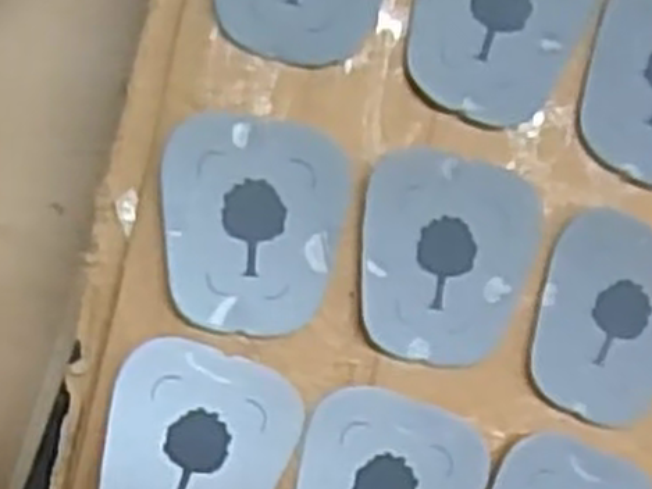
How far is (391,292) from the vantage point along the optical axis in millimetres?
207

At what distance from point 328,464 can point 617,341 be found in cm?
6.1

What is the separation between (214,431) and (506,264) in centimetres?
6.3

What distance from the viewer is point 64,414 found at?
0.202 metres

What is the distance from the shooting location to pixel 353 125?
20.7 centimetres

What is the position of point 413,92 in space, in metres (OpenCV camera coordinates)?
(0.016, -0.028, 0.210)

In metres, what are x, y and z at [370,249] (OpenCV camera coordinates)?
(0.008, 0.001, 0.206)

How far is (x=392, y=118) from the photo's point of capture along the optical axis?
0.210 meters

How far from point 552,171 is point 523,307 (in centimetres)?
2.7

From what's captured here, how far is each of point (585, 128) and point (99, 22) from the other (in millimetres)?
100

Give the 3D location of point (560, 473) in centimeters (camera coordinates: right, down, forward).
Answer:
(4.5, 4.4, 21.5)

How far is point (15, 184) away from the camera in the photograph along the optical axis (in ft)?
0.731

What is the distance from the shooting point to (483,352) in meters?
0.212

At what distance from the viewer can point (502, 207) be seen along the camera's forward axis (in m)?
0.212

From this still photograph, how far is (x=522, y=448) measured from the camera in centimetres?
21.3

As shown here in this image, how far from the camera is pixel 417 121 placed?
21.2 centimetres
